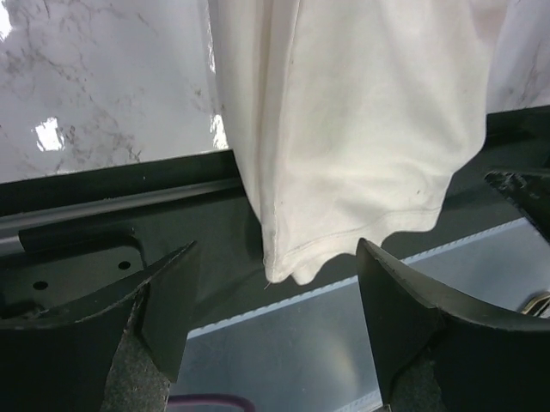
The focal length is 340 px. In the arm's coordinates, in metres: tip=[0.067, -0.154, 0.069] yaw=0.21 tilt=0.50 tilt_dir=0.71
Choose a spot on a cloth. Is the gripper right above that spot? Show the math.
Cloth: at (354, 99)
Going straight down, the gripper lands at: (226, 176)
Gap right in the image ≈ 0.079 m
Gap up in the image ≈ 0.037 m
Image right, in the arm's axes = (cos(yaw), sin(yaw)) = (cos(0.21), sin(0.21)) = (0.978, 0.208)
Image up, in the arm's axes = (-sin(yaw), cos(yaw)) = (-0.208, 0.978)
Move = gap right * image right + gap up * image up = 0.079 * (0.978, 0.208) + 0.037 * (-0.208, 0.978) = (0.070, 0.053) m
Target = tip + move = (0.067, -0.154) + (0.070, 0.053) = (0.137, -0.101) m
Distance to move = sqrt(0.070^2 + 0.053^2) = 0.088 m
Lined up (within 0.02 m)? 0.088 >= 0.02, so no
